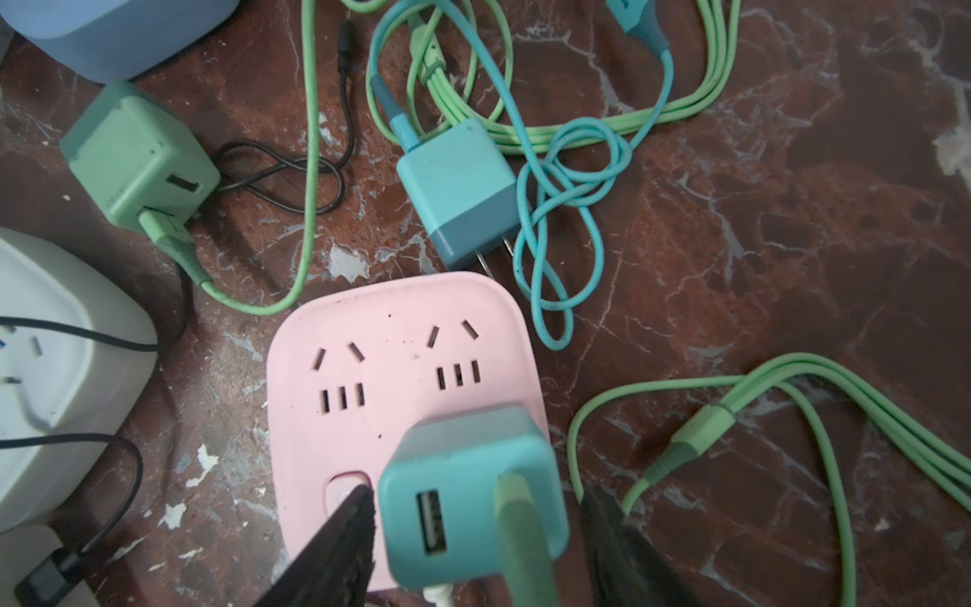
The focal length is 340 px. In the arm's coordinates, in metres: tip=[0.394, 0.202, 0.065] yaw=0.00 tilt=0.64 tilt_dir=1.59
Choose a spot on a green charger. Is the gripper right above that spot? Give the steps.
Green charger: pixel (137, 157)
Spot straight below the gripper: (469, 501)
Error right in the picture ≈ -0.130 m
Error up in the picture ≈ 0.110 m
Picture right, in the arm's axes = (cos(yaw), sin(yaw)) = (cos(0.00), sin(0.00)) = (1.000, 0.000)
Picture up, in the arm's axes = (-sin(yaw), cos(yaw)) = (0.000, 1.000)
Move = error right * picture right + error up * picture up = -0.130 * (1.000, 0.000) + 0.110 * (0.000, 1.000) = (-0.130, 0.110) m
Target = tip + move = (0.394, 0.202) + (-0.130, 0.110) = (0.264, 0.312) m
Length of the move = sqrt((-0.130)^2 + 0.110^2) = 0.170 m
Lined up (within 0.02 m)? 0.170 >= 0.02, so no
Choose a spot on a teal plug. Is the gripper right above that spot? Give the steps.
Teal plug: pixel (473, 500)
Spot straight below the gripper: (469, 501)
Error right in the picture ≈ 0.001 m
Error up in the picture ≈ 0.007 m
Picture right, in the arm's axes = (cos(yaw), sin(yaw)) = (cos(0.00), sin(0.00)) = (1.000, 0.000)
Picture up, in the arm's axes = (-sin(yaw), cos(yaw)) = (0.000, 1.000)
Move = error right * picture right + error up * picture up = 0.001 * (1.000, 0.000) + 0.007 * (0.000, 1.000) = (0.001, 0.007) m
Target = tip + move = (0.394, 0.202) + (0.001, 0.007) = (0.395, 0.209) m
Length of the move = sqrt(0.001^2 + 0.007^2) = 0.007 m
Lined up (within 0.02 m)? 0.007 < 0.02, so yes
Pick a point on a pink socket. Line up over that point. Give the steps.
Pink socket: pixel (400, 357)
Spot straight below the gripper: (469, 501)
Error right in the picture ≈ -0.026 m
Error up in the picture ≈ 0.038 m
Picture right, in the arm's axes = (cos(yaw), sin(yaw)) = (cos(0.00), sin(0.00)) = (1.000, 0.000)
Picture up, in the arm's axes = (-sin(yaw), cos(yaw)) = (0.000, 1.000)
Move = error right * picture right + error up * picture up = -0.026 * (1.000, 0.000) + 0.038 * (0.000, 1.000) = (-0.026, 0.038) m
Target = tip + move = (0.394, 0.202) + (-0.026, 0.038) = (0.368, 0.240) m
Length of the move = sqrt((-0.026)^2 + 0.038^2) = 0.046 m
Lined up before moving (within 0.02 m)? 0.046 >= 0.02, so no
